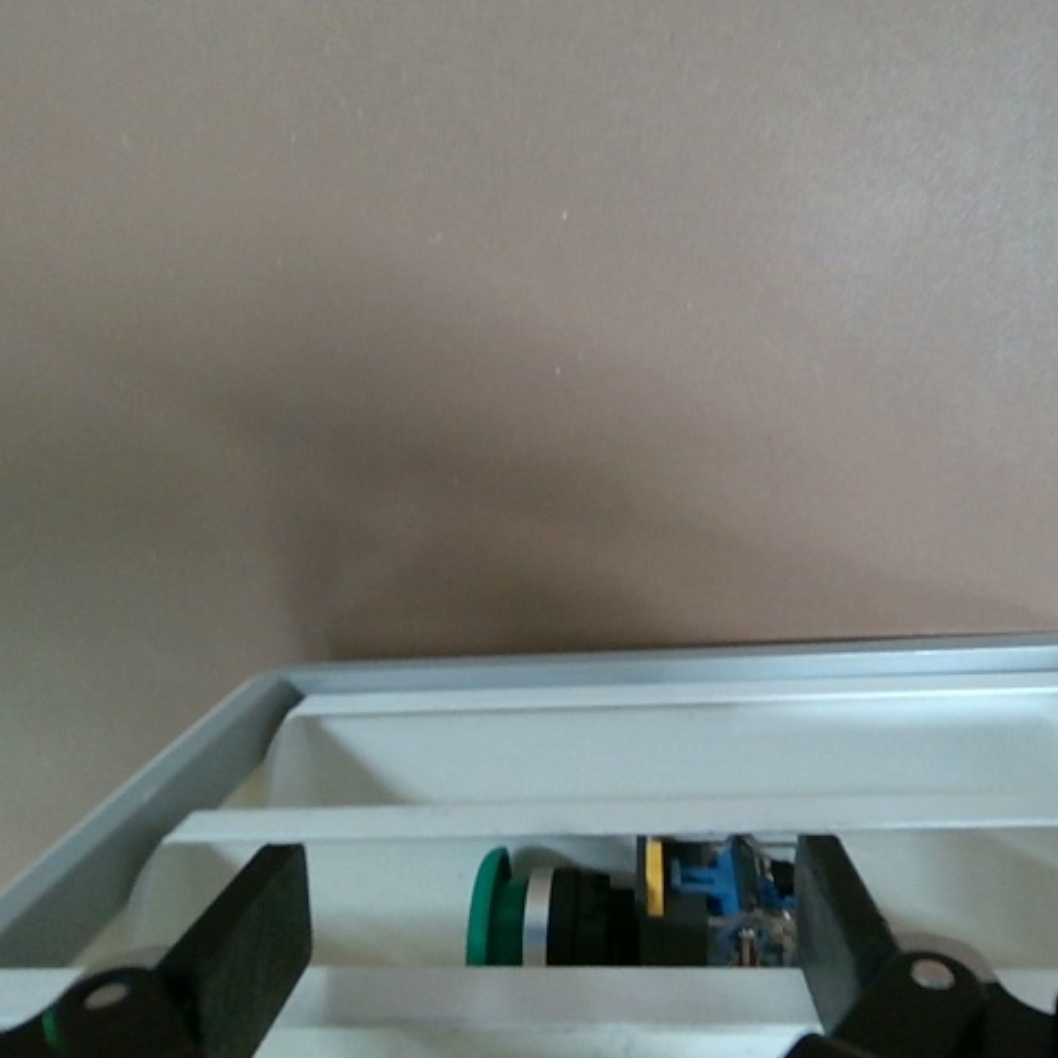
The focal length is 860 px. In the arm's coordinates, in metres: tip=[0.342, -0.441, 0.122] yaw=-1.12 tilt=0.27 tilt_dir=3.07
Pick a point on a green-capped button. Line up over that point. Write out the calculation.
Green-capped button: pixel (616, 907)
Where the gripper would land: (630, 606)
Gap right in the image ~ 0.009 m
Gap up in the image ~ -0.024 m
Image right, in the arm's axes = (cos(yaw), sin(yaw)) = (cos(-1.12), sin(-1.12)) = (0.436, -0.900)
Image up, in the arm's axes = (-sin(yaw), cos(yaw)) = (0.900, 0.436)
Move = gap right * image right + gap up * image up = 0.009 * (0.436, -0.900) + (-0.024) * (0.900, 0.436) = (-0.018, -0.019) m
Target = tip + move = (0.342, -0.441) + (-0.018, -0.019) = (0.324, -0.460) m
Distance to move = sqrt((-0.018)**2 + (-0.019)**2) = 0.026 m
Lined up before moving (within 0.02 m)? 0.026 >= 0.02, so no
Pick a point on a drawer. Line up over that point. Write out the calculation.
Drawer: pixel (695, 814)
Where the gripper would land: (630, 606)
Gap right in the image ~ 0.026 m
Gap up in the image ~ -0.014 m
Image right, in the arm's axes = (cos(yaw), sin(yaw)) = (cos(-1.12), sin(-1.12)) = (0.436, -0.900)
Image up, in the arm's axes = (-sin(yaw), cos(yaw)) = (0.900, 0.436)
Move = gap right * image right + gap up * image up = 0.026 * (0.436, -0.900) + (-0.014) * (0.900, 0.436) = (-0.001, -0.030) m
Target = tip + move = (0.342, -0.441) + (-0.001, -0.030) = (0.341, -0.471) m
Distance to move = sqrt((-0.001)**2 + (-0.030)**2) = 0.030 m
Lined up before moving (within 0.02 m)? 0.030 >= 0.02, so no
